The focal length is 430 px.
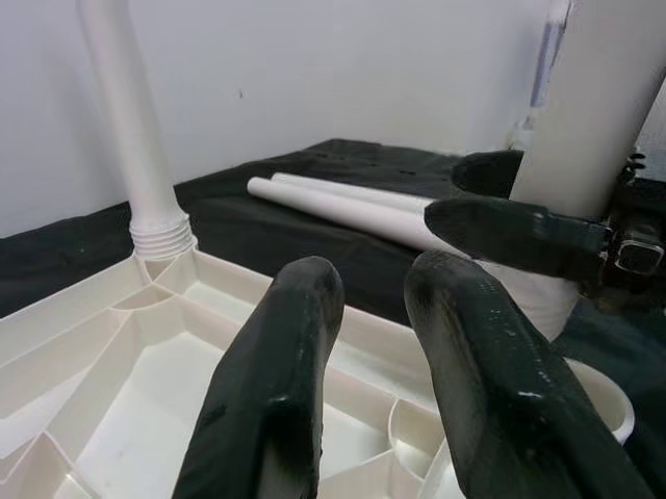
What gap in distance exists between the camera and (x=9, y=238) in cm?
44.9

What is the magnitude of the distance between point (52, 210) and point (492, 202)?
49.1cm

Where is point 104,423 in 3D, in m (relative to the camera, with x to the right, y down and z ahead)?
(-0.134, 0.100, 0.244)

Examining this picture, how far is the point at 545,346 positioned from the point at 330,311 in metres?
0.04

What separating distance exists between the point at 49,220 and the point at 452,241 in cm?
47.7

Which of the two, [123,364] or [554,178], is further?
[123,364]

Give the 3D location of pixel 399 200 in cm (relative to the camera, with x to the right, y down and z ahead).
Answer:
(7.1, -5.8, 48.7)

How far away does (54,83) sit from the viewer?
1.470ft

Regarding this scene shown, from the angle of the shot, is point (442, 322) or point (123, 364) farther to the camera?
point (123, 364)

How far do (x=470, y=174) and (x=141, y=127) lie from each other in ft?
0.82

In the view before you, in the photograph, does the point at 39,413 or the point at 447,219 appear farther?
the point at 39,413

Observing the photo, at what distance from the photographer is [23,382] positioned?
0.858 ft

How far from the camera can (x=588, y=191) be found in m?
0.16

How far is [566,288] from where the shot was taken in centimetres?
17.6

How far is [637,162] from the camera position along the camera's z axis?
154mm

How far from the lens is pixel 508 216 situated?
15.5 centimetres

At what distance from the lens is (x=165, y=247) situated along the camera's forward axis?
0.34m

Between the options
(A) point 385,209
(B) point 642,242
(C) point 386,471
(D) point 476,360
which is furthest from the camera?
(A) point 385,209

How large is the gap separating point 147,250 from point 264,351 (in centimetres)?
31.1

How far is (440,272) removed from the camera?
0.08m

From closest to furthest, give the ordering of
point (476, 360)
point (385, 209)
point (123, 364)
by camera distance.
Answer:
point (476, 360) → point (123, 364) → point (385, 209)

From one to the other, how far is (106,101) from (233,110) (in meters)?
0.36

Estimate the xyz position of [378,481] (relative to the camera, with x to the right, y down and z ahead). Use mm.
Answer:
(19, 104, 191)
